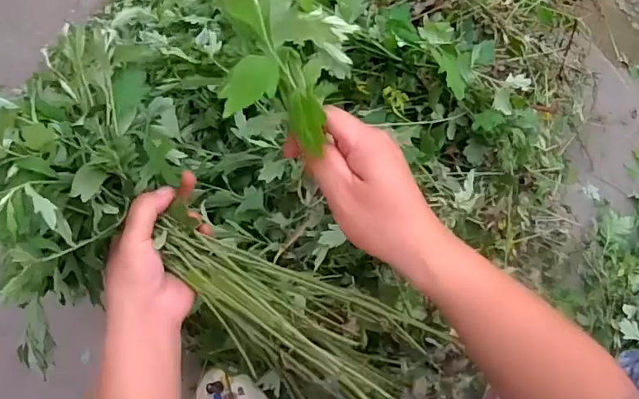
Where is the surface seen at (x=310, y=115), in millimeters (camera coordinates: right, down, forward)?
(-5, -49, 296)

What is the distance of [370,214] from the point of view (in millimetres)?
303

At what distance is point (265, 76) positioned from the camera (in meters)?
0.28

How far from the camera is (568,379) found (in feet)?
0.94

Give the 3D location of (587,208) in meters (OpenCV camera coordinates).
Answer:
(0.531, 0.016, 0.900)

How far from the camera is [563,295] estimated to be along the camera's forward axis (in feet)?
2.60

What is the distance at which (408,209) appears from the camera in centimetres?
30.4

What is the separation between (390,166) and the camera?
0.31 metres

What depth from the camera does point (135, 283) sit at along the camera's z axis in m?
0.33

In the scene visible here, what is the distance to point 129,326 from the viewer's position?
0.31 meters

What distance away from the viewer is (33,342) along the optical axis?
14.84 inches

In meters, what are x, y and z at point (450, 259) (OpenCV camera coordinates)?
(0.081, 0.037, 0.303)
